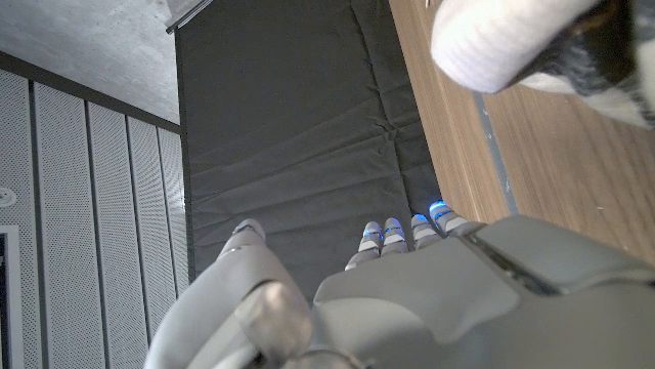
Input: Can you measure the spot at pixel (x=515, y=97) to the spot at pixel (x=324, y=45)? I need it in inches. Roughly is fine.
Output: 26 inches
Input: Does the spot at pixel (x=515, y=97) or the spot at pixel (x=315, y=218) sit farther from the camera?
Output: the spot at pixel (x=315, y=218)
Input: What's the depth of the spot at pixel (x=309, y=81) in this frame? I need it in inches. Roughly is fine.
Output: 29 inches
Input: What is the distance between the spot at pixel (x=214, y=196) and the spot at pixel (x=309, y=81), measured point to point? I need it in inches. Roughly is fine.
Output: 19 inches
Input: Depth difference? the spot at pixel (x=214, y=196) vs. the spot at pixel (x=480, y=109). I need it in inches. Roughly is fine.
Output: 22 inches
